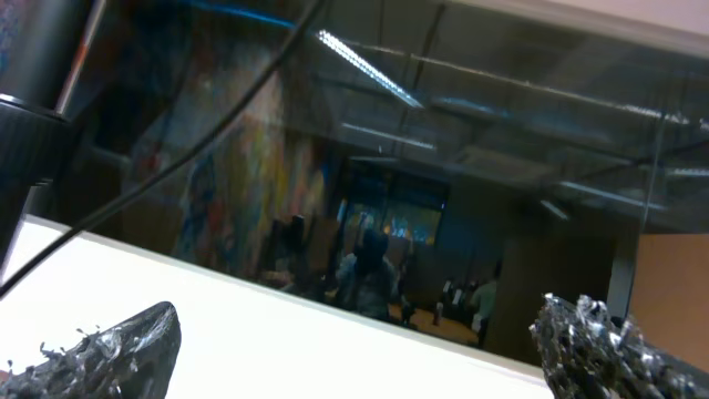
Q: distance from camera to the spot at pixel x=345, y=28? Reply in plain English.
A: Roughly 1.73 m.
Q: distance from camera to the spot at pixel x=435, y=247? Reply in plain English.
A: Roughly 1.19 m.
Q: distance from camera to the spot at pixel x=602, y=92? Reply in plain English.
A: Roughly 1.59 m.
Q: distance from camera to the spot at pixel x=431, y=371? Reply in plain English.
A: Roughly 0.87 m.
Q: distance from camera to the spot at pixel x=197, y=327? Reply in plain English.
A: Roughly 0.91 m.
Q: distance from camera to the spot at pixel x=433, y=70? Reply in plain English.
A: Roughly 1.64 m.
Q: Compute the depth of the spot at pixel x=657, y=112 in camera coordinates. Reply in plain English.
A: That's 1.57 m.
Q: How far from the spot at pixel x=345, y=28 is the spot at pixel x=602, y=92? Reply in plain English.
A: Somewhere around 1.21 m.
